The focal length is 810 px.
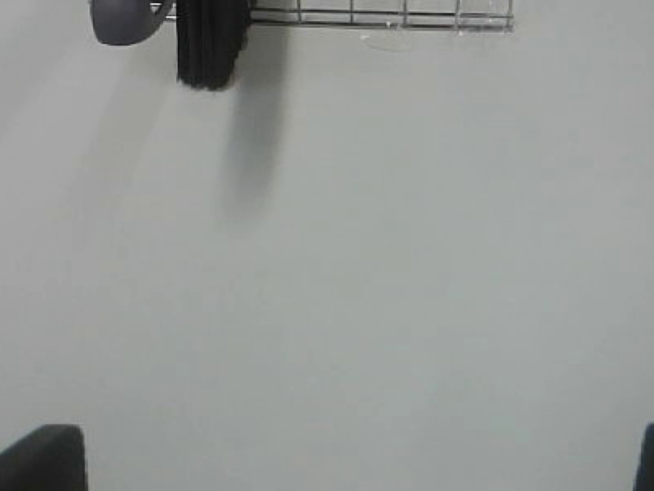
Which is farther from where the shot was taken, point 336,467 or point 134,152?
point 134,152

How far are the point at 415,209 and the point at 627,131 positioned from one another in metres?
0.15

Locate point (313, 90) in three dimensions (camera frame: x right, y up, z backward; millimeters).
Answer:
(-8, 101, -537)

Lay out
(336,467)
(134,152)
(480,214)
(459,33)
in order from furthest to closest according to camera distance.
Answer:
(459,33)
(134,152)
(480,214)
(336,467)

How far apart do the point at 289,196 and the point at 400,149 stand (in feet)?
0.25

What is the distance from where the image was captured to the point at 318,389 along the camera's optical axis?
389 millimetres

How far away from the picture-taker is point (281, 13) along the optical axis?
59.3cm

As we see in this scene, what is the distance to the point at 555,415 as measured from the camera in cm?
37.6

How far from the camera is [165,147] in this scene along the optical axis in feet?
1.66

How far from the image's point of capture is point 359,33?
0.58m

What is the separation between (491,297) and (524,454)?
8.8 cm

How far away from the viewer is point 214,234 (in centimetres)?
45.6

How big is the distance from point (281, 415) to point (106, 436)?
0.262ft

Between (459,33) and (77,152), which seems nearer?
(77,152)

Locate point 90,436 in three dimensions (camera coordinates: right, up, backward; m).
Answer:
(-0.108, -0.088, -0.378)

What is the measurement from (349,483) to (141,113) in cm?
28.4

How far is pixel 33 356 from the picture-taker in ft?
1.34

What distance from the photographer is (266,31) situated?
582 mm

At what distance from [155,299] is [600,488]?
23.6 centimetres

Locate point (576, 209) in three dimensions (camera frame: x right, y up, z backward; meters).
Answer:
(0.142, 0.020, -0.460)

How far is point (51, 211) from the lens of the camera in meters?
0.47

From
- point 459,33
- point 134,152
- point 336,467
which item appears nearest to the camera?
point 336,467
